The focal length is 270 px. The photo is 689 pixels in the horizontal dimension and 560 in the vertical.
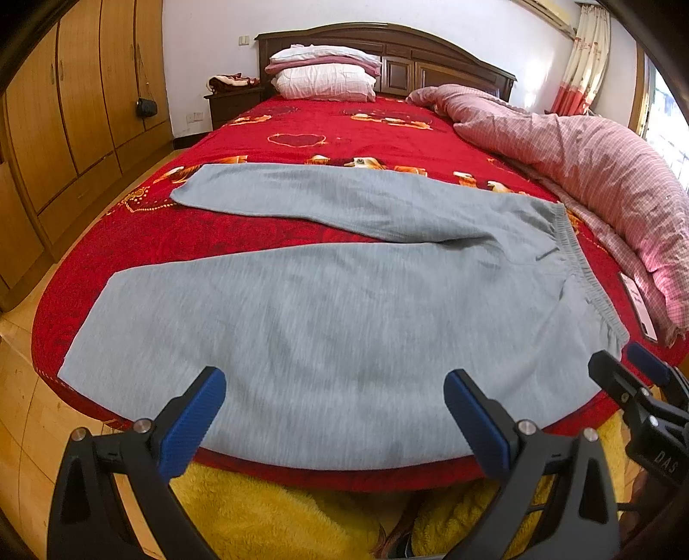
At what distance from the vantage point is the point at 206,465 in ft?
0.459

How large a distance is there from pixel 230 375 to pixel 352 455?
9.7 centimetres

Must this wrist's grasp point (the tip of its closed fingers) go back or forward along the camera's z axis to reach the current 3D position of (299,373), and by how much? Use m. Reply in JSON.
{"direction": "forward", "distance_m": 0.038}

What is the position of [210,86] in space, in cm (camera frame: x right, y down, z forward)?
(-83.2, -141.3, 123.1)

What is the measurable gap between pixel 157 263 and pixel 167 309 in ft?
0.237

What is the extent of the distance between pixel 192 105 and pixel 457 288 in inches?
102.28

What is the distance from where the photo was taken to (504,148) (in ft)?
1.829

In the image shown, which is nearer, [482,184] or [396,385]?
[396,385]

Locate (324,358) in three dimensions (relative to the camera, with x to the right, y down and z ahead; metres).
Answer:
(-0.006, 0.044, 0.176)

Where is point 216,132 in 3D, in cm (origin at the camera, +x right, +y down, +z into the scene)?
(-38.5, -53.7, 69.2)

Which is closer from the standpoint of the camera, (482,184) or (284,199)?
(284,199)

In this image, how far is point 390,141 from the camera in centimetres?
56.2

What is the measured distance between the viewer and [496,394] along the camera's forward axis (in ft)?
0.513

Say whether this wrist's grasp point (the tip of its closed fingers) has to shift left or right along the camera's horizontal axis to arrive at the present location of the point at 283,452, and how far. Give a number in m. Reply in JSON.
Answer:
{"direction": "left", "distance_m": 0.030}

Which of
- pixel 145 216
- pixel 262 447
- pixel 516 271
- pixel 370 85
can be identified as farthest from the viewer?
pixel 370 85

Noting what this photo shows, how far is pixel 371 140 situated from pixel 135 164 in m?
1.944

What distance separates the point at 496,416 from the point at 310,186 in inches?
13.19

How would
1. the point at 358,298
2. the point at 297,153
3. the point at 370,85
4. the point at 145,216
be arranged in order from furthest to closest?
the point at 370,85 > the point at 297,153 > the point at 145,216 > the point at 358,298

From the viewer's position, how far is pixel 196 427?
0.248 feet

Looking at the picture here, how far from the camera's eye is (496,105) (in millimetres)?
640

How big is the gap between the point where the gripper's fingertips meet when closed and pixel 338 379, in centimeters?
4.3

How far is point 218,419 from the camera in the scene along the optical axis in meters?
0.147

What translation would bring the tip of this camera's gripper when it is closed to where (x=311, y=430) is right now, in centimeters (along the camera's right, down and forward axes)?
(-1.3, 5.0, 1.6)

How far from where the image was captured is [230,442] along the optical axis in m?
0.140

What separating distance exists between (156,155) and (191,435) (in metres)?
2.491

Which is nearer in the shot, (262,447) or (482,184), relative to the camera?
(262,447)

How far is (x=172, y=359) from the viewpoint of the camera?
168mm
